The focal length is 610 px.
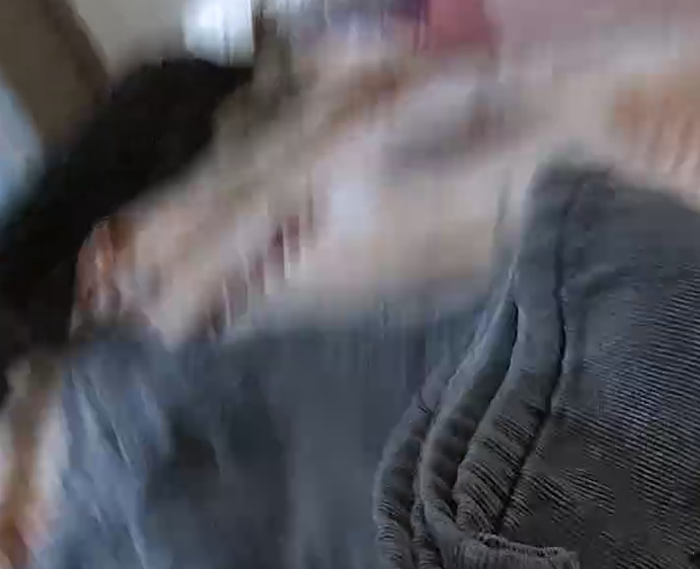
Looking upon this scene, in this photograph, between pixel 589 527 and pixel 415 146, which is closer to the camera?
pixel 589 527

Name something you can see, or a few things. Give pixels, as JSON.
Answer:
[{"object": "pants", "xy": [518, 547]}]

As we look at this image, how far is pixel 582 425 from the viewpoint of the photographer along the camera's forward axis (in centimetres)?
11.1

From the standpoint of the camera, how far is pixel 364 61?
0.69m

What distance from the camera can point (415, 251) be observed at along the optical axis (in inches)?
12.27

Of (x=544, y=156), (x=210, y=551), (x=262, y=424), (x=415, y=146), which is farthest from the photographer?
(x=415, y=146)

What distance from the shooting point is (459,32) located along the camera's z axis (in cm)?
69.0

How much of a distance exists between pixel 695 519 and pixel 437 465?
0.166ft

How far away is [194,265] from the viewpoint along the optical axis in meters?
0.44

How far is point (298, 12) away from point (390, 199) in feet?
1.77

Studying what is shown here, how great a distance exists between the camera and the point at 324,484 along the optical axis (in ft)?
0.52

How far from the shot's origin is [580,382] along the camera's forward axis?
119 millimetres

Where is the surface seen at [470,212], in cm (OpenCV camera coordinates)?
(6.2, -3.9, 32.0)

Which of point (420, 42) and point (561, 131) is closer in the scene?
point (561, 131)

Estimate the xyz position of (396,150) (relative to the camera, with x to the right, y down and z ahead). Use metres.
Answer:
(0.030, -0.099, 0.443)

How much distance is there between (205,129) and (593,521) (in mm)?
755

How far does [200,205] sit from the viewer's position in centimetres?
49.7

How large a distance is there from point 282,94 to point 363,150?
30.2cm
